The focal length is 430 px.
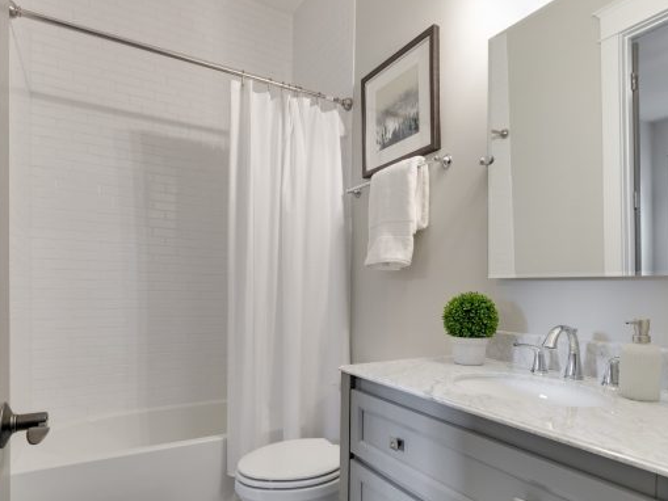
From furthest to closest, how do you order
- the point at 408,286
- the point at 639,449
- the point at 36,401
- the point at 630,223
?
the point at 36,401
the point at 408,286
the point at 630,223
the point at 639,449

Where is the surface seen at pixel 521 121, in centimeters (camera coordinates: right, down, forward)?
(57, -40, 132)

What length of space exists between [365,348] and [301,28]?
209cm

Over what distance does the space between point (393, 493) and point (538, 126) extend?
1085 mm

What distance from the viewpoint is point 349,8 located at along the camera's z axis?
2.24m

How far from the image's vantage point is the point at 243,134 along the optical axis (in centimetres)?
194

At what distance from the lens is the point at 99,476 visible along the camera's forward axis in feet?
5.37

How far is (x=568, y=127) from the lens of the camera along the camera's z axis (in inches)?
46.8

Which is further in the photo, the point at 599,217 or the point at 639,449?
the point at 599,217

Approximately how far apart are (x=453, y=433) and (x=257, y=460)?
915mm

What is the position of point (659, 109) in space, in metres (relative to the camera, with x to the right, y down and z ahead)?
(0.76, -0.33, 1.00)

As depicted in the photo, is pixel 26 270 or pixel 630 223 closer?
pixel 630 223

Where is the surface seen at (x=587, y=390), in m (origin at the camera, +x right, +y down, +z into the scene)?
(0.59, 0.33, 1.01)

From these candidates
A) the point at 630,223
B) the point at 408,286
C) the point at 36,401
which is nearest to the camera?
the point at 630,223

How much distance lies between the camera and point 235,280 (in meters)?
1.88

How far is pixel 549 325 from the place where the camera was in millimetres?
1217

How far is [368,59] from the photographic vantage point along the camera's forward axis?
82.3 inches

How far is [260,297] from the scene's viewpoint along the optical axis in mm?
1885

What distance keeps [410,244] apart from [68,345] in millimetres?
1863

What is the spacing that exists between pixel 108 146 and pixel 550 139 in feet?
7.25

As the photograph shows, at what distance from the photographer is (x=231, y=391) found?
1840 millimetres

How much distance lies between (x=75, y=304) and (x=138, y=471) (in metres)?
1.00

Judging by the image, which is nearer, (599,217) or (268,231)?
(599,217)
